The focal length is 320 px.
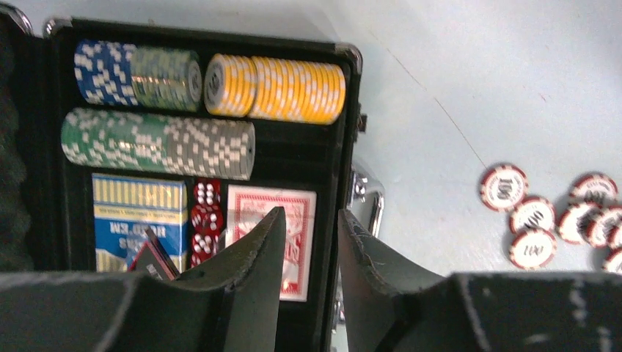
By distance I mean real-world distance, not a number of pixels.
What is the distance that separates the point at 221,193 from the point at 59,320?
0.687ft

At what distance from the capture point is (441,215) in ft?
0.881

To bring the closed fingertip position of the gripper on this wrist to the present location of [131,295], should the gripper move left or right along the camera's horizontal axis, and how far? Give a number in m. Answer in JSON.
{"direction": "left", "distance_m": 0.016}

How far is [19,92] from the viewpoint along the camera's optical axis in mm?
198

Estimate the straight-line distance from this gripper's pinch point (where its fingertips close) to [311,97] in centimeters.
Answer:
8.7

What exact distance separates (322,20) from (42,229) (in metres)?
0.249

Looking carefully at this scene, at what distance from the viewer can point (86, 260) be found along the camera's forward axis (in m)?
0.234

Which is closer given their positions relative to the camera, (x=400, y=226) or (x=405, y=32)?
(x=405, y=32)

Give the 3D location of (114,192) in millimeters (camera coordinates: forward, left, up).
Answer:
(228, 144, -11)

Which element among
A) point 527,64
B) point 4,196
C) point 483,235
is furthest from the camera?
point 483,235

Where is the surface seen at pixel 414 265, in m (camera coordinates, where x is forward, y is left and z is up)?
(0.082, -0.026, -0.023)

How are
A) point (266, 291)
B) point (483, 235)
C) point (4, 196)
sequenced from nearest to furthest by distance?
point (266, 291), point (4, 196), point (483, 235)

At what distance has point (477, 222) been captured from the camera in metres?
0.271

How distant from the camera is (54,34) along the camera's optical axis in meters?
0.198

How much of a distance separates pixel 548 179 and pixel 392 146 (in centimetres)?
13.8

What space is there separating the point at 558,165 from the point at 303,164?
0.215 metres

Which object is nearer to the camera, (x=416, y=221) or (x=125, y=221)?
(x=125, y=221)

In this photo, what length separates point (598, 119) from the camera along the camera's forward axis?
10.06 inches

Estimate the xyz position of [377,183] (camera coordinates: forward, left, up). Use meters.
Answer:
(0.252, -0.051, -0.006)

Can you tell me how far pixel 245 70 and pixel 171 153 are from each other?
0.073 meters

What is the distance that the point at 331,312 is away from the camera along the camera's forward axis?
0.795 feet

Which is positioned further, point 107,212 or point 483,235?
point 483,235

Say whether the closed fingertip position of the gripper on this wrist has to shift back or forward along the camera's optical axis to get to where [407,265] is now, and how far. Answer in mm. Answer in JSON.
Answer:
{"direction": "back", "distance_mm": 70}

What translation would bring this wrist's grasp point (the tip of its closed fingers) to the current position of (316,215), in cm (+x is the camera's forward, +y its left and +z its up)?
(8.7, -0.5, -1.1)

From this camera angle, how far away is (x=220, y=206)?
0.237 metres

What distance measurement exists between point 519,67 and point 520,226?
132 mm

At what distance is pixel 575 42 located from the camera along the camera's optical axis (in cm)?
24.3
